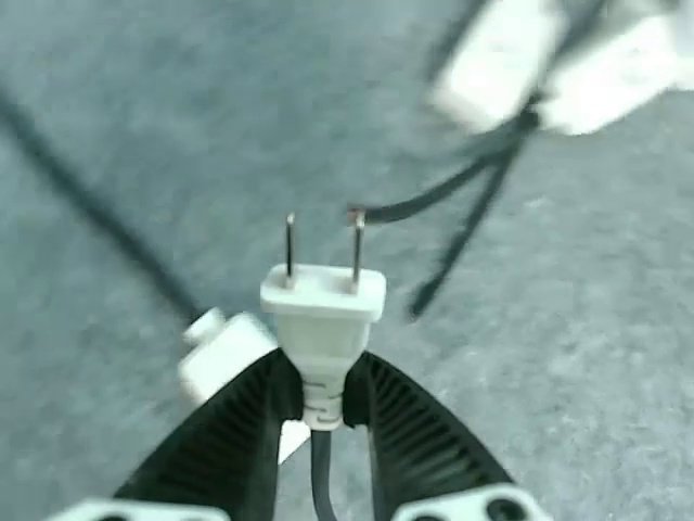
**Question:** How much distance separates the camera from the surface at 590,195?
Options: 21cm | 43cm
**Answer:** 21cm

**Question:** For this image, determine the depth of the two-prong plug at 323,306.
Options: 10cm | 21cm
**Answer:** 10cm

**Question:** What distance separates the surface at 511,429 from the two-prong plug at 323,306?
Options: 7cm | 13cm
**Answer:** 13cm

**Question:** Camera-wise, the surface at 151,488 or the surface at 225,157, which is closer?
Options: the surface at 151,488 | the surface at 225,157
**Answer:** the surface at 151,488

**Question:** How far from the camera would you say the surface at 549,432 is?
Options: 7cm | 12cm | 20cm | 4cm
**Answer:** 20cm

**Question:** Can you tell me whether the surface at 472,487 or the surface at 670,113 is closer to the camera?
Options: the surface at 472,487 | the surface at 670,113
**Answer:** the surface at 472,487

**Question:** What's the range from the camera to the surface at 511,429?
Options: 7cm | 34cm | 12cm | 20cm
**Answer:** 20cm

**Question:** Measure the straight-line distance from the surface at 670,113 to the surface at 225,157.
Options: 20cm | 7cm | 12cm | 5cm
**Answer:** 20cm

